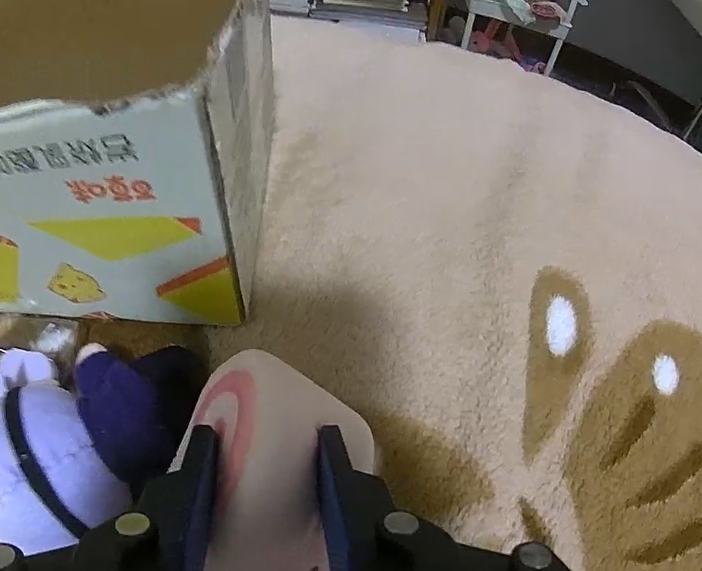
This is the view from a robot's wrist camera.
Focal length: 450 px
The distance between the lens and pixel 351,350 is 19cm.
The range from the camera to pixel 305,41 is 30cm.
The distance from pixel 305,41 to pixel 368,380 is 26cm.
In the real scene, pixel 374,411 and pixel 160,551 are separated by 12cm, point to point.
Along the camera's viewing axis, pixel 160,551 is 6cm out.
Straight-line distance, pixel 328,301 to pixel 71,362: 12cm.
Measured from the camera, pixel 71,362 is 17cm away.
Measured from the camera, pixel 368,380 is 18cm away.
